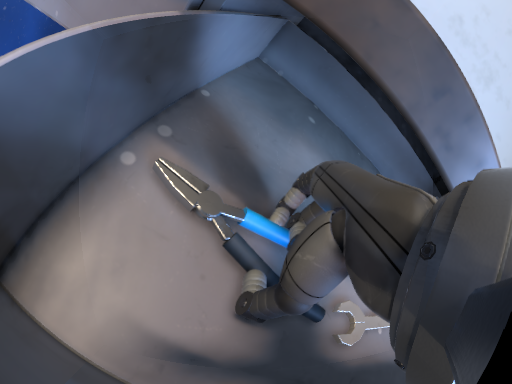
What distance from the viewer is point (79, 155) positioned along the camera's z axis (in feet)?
0.29

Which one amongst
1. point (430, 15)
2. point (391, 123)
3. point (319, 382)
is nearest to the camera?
point (319, 382)

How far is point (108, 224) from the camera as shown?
3.91 inches

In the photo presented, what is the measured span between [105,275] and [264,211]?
0.383 feet

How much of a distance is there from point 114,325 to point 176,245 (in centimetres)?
5.6

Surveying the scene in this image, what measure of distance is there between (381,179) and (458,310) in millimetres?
62

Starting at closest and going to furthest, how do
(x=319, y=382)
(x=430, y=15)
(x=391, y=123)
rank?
1. (x=319, y=382)
2. (x=391, y=123)
3. (x=430, y=15)

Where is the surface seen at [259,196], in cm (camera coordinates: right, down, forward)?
(0.3, 0.3, 17.4)

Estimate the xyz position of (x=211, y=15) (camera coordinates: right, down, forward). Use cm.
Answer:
(-2.7, -10.5, 10.4)

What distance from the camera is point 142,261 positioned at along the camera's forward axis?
102mm

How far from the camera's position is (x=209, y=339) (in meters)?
0.10

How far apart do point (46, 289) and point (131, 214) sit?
0.06 meters

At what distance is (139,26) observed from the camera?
0.06 metres

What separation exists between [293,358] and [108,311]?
4.50 inches

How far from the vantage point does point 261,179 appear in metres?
0.18

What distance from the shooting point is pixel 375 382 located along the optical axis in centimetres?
14.0

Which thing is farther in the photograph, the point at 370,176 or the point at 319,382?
the point at 319,382

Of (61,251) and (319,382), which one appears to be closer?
(61,251)

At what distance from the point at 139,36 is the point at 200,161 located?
0.321 ft

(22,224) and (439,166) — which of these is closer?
(22,224)

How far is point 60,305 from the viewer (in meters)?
0.07

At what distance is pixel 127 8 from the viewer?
12.3 centimetres

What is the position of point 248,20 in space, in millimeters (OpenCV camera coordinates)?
(-7, -151, 159)
